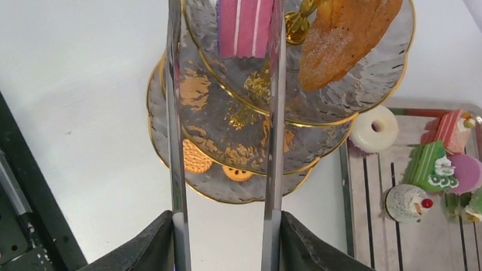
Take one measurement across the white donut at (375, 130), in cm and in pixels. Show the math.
Real span ≈ 6.8 cm
Edges: (351, 140), (396, 121)
Apparent span = √((396 - 351)² + (140 - 121)²) = 49 px
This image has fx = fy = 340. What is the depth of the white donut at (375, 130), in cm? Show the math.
Depth = focal length · real span / apparent span = 340 · 6.8 / 49 = 47.2 cm
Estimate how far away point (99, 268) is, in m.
0.084
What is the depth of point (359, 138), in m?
0.461
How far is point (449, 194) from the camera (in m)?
0.498
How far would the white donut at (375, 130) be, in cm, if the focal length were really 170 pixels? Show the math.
Depth = focal length · real span / apparent span = 170 · 6.8 / 49 = 23.6 cm
